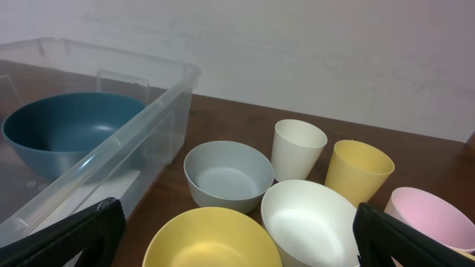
- If this photo were printed as a transparency, would the yellow cup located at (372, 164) appear on the left or right when viewed face-down?
= left
- Scanning sideways across the image, starting from which edge, left or right, would the white bowl located at (309, 213) turn up sooner?
= right
- Swinging the camera left or right would put the yellow cup closer to the centre of view. Which is it?
= right
- If I add a logo on one half, which half keeps it off the part of the white bowl located at (309, 213), left or right?
= left
